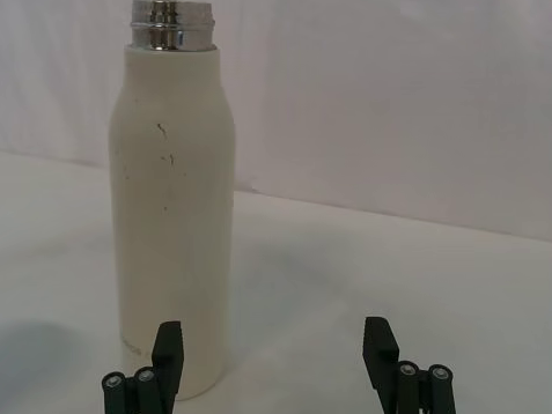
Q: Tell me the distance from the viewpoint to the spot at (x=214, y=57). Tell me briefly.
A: 22.5 cm, roughly.
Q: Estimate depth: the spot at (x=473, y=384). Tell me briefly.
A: The camera is 31.2 cm from the spot at (x=473, y=384).
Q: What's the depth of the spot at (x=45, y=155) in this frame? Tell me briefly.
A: Estimated at 62.5 cm.
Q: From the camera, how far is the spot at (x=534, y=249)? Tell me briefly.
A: About 50.5 cm.
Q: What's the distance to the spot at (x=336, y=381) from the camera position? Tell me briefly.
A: Somewhere near 30.5 cm.
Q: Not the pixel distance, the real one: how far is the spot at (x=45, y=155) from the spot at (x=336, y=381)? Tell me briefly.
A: Approximately 52.0 cm.
